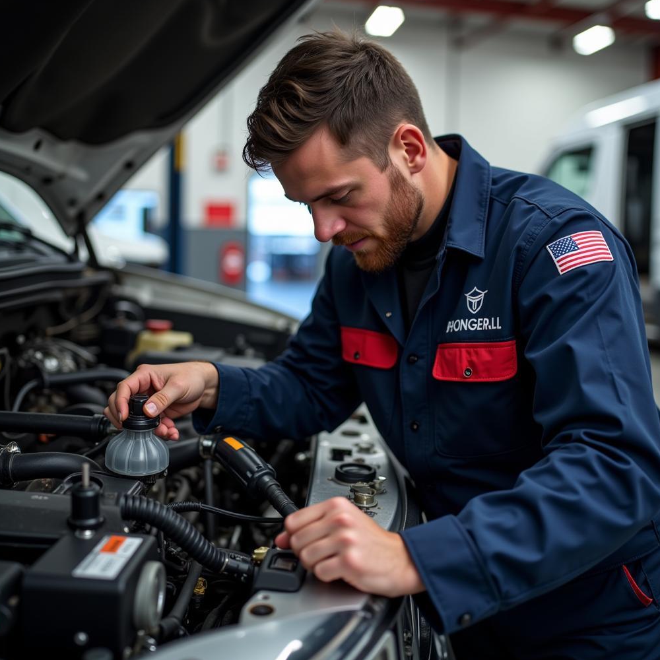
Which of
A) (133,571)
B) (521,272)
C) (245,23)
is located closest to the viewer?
(133,571)

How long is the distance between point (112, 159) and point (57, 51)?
62cm

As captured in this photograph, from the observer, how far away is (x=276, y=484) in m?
1.03

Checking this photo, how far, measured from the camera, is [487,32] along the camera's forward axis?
859 centimetres

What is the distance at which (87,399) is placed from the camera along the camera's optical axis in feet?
5.02

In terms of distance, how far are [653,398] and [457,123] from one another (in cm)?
875

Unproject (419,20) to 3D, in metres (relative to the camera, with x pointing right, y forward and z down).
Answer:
(1.17, 8.94, -4.06)

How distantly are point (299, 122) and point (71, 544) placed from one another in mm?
694

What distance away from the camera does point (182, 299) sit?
258 centimetres

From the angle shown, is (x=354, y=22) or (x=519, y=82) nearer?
(x=354, y=22)

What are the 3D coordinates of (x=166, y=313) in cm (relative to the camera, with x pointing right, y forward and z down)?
(-56, 232, -5)

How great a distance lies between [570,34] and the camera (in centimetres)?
918

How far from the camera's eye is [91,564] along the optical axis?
69cm

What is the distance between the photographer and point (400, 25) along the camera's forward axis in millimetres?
8905

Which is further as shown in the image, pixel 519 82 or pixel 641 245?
pixel 519 82

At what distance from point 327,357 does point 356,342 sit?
11 cm

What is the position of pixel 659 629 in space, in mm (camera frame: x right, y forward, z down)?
(511, 1060, 466)

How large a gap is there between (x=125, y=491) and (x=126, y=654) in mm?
271

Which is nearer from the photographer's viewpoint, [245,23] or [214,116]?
[245,23]

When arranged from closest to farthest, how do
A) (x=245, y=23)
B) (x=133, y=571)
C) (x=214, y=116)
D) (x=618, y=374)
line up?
(x=133, y=571)
(x=618, y=374)
(x=245, y=23)
(x=214, y=116)

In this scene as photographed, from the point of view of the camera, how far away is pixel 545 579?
81 centimetres

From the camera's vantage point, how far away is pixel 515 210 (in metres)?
1.13

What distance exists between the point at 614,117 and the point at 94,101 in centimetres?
539
